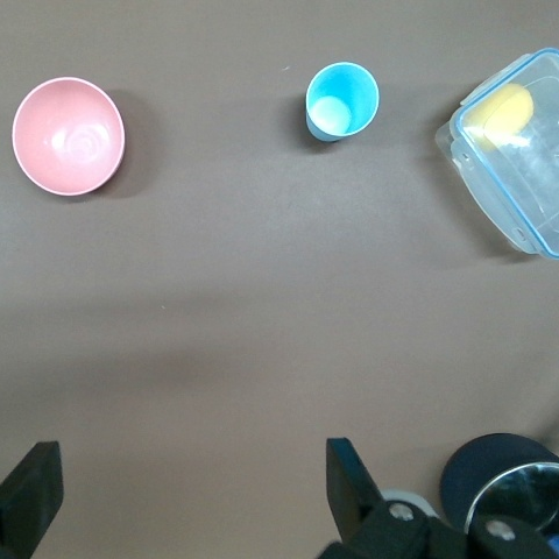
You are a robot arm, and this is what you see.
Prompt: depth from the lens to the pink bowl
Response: 56.2 cm.

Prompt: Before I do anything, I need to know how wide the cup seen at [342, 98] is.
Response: 8.5 cm.

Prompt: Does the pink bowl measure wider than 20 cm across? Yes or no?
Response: No.

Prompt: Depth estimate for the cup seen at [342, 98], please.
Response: 53.8 cm.

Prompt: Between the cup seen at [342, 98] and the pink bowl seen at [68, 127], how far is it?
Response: 34.0 cm.

